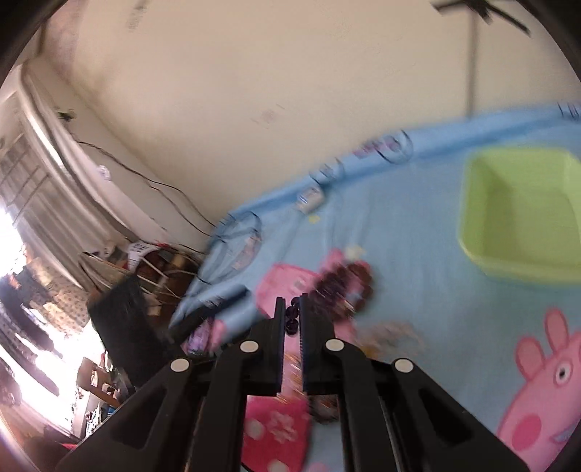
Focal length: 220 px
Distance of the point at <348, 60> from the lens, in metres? approx. 0.275 metres
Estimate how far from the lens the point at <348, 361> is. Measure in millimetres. approx. 68 millimetres
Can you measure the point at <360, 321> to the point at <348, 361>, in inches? approx. 7.3 inches
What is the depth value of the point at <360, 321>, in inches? approx. 9.3 inches
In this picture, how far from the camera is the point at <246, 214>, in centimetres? approx. 70.2 centimetres
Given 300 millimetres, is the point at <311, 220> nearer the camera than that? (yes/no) no
